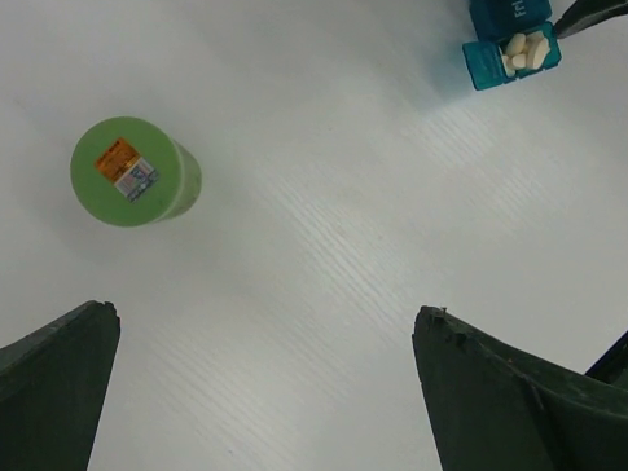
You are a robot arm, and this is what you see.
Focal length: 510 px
The camera is separated from the spot at (x=433, y=392) by 13 centimetres.
The straight-line distance between the spot at (x=433, y=392) and the spot at (x=373, y=382) is 23 centimetres.
The camera sees the spot at (x=224, y=86) at a depth of 33 centimetres.
Seen from the camera, the spot at (x=373, y=382) lies at a depth of 35 centimetres.
The distance from the camera to the spot at (x=269, y=223) comes out to 34 centimetres.
Measured point to point, the spot at (x=45, y=88) and the spot at (x=21, y=330) are 16 centimetres apart.
